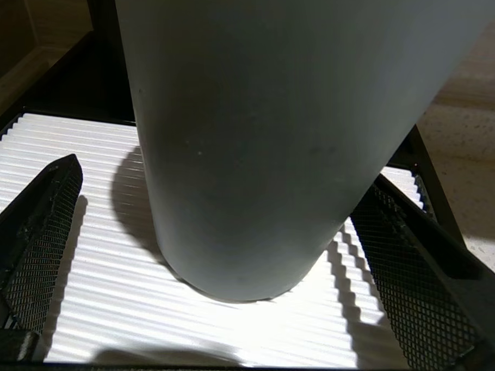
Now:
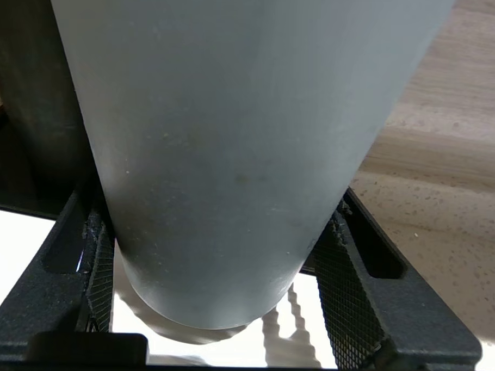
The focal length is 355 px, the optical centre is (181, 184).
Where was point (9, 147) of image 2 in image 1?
[87, 77]
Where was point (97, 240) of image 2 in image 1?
on the gripper
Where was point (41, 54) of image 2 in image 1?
out of view
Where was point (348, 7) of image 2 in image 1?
out of view
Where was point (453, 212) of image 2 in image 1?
out of view
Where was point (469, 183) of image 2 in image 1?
out of view
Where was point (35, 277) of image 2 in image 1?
on the gripper
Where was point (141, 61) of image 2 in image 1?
out of view
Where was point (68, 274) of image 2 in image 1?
on the gripper
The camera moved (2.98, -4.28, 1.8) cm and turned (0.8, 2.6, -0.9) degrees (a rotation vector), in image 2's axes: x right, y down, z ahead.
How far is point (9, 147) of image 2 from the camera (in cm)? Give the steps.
In image 1: (87, 77)
Lens distortion: small
Without the rotation = (87, 77) rotated by (-0.8, -2.6, 0.9) degrees = (72, 79)
Disparity in y = 79 - 147 = -68 px
Pixels from centre = 79 - 184 = -105 px
Depth = (focal length × move down - pixels from centre × move ahead) / disparity = (355 × (-4.28) - (-105) × 1.8) / (-68) = (-1519.4 - (-189)) / (-68) = -1330.4 / (-68) = 19.6 cm
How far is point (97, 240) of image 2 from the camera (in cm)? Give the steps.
In image 1: it moves with the camera, so can't triangulate
Depth ≈ 9.7 cm
